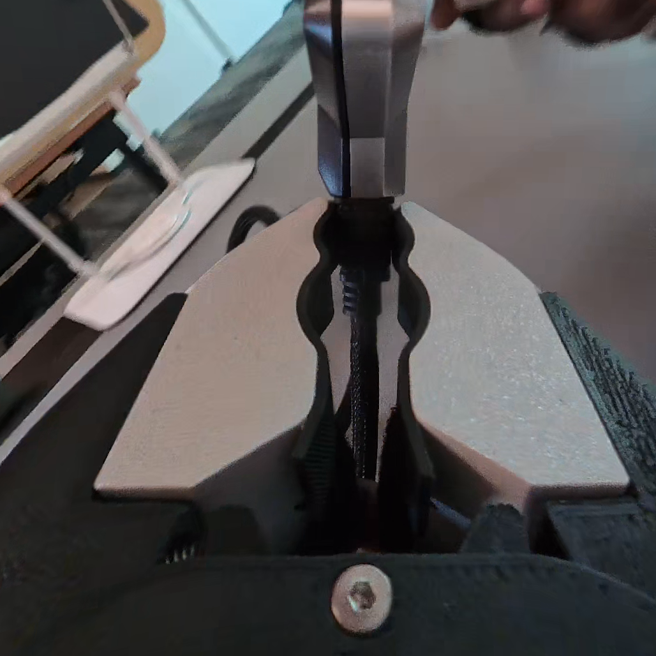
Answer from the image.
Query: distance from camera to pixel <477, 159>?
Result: Roughly 316mm from the viewpoint.
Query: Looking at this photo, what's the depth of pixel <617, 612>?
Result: About 51mm from the camera.
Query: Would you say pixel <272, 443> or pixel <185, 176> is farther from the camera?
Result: pixel <185, 176>
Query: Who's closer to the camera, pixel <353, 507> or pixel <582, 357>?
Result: Closer: pixel <582, 357>
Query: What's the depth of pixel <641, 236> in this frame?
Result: Roughly 210mm.
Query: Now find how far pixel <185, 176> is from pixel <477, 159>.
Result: I get 480mm.
